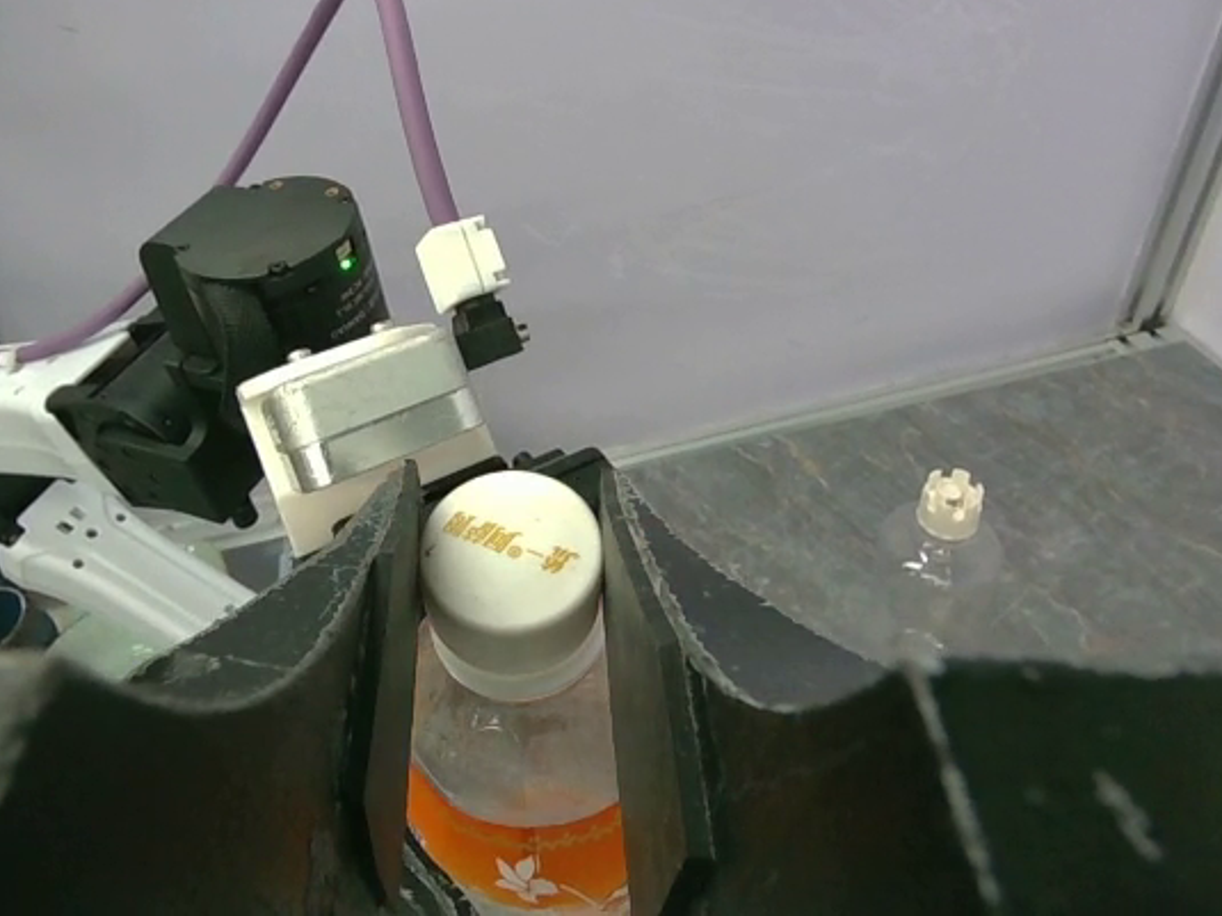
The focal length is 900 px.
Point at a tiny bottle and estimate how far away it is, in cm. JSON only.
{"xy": [937, 540], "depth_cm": 51.1}
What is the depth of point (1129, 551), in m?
0.659
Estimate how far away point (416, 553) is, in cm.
11.9
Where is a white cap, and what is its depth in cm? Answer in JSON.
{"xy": [512, 540], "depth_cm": 12.5}
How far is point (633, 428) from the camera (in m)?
0.868
